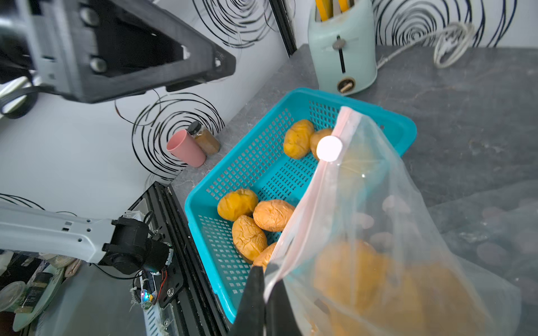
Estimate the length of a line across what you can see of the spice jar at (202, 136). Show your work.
Physical span ≈ 11.2 cm
Opposite edges: (191, 123), (216, 152)
Span in pixels = sqrt((216 - 191)^2 + (152 - 123)^2) = 38 px
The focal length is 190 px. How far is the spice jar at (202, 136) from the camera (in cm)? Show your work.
Distance from the camera = focal length * physical span / span in pixels = 190 * 11.2 / 38 = 56.0 cm
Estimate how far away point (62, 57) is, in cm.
9.9
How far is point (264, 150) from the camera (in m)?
0.438
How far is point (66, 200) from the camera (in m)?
0.572
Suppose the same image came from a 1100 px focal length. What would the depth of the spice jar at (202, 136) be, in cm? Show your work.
Distance from the camera = focal length * physical span / span in pixels = 1100 * 11.2 / 38 = 324.2 cm
